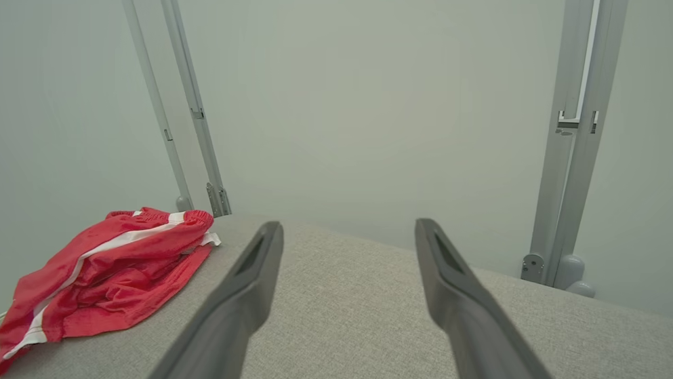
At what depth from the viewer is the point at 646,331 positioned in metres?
0.288

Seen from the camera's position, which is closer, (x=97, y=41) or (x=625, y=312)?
(x=625, y=312)

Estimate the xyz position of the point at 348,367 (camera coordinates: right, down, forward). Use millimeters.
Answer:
(10, 149, 272)

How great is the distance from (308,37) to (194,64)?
46.3 centimetres

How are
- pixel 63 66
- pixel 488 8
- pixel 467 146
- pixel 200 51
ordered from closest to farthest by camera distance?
pixel 488 8 → pixel 467 146 → pixel 63 66 → pixel 200 51

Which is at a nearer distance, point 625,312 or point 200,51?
point 625,312

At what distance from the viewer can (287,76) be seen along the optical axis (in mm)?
827

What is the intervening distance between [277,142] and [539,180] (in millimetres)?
634

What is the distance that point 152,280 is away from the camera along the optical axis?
0.418 metres

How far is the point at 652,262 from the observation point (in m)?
0.522

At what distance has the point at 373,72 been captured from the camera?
691mm

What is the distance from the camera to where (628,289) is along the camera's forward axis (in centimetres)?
55.4

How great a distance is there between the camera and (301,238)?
510 millimetres

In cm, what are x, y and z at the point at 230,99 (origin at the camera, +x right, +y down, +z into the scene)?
(-30.9, -26.3, 98.8)

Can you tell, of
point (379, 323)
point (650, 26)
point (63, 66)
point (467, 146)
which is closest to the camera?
point (379, 323)

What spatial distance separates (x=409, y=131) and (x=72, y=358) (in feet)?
2.054

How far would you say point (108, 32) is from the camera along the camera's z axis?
852mm

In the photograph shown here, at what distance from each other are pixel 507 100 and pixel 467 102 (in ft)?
0.219

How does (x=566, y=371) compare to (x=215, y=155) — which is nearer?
(x=566, y=371)

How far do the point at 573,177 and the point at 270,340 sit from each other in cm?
54.2

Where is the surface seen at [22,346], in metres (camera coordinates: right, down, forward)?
(-0.307, 0.153, 0.307)

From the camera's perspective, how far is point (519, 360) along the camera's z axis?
0.204 feet

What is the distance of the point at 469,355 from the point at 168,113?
3.702 feet
